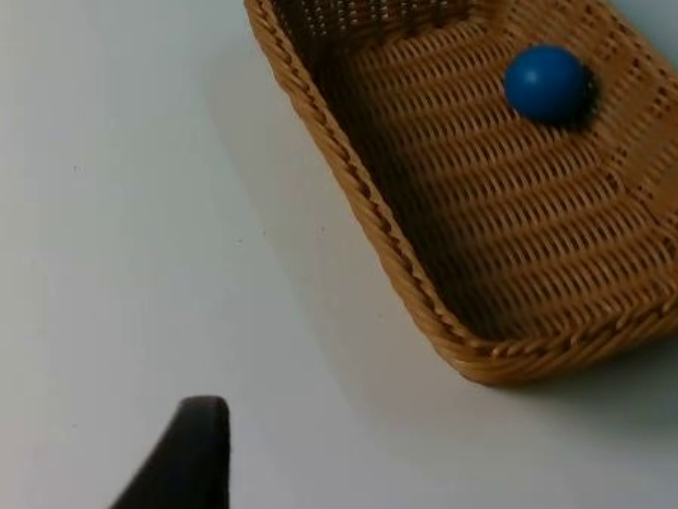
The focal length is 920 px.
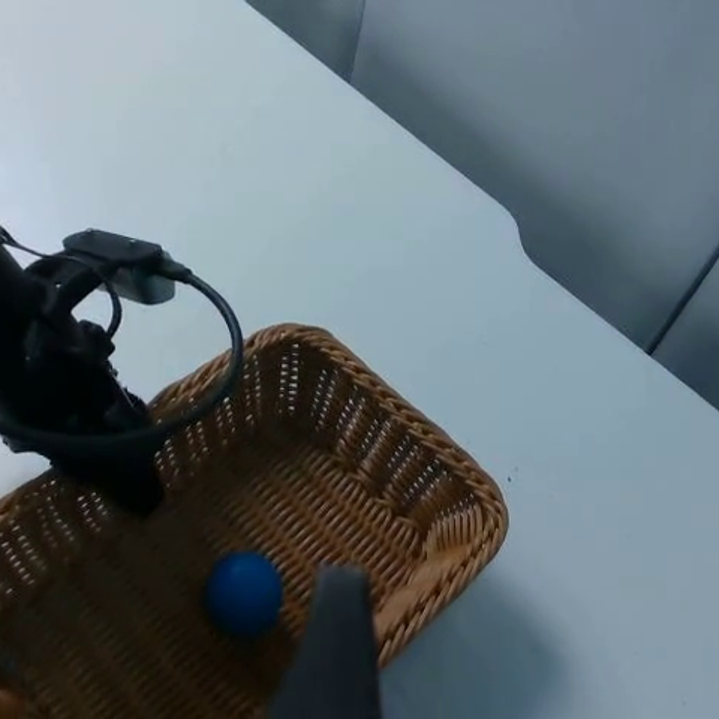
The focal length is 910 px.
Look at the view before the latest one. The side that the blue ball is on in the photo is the right.
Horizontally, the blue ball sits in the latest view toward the left.
